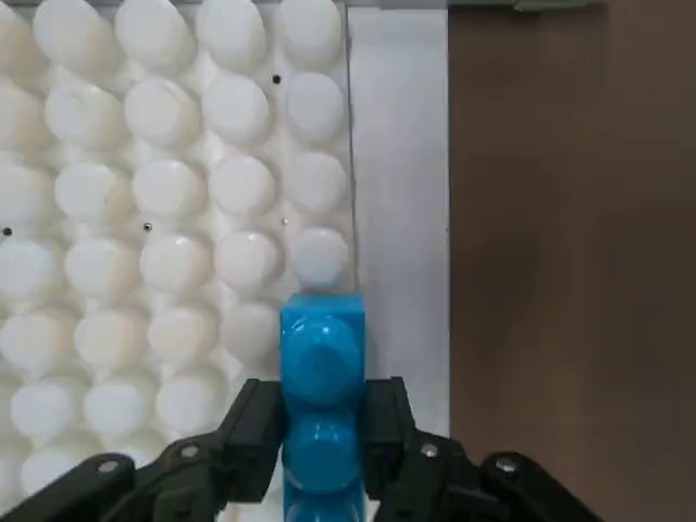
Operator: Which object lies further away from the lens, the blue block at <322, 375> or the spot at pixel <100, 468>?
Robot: I think the blue block at <322, 375>.
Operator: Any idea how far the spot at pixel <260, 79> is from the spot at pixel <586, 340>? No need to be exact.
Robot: Just about 21cm.
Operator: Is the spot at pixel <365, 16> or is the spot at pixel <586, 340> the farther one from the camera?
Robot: The spot at pixel <586, 340>.
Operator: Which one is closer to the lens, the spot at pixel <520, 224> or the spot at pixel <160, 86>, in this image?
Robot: The spot at pixel <160, 86> is the nearer one.
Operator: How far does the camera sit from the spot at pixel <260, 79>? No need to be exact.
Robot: Estimated at 18cm.
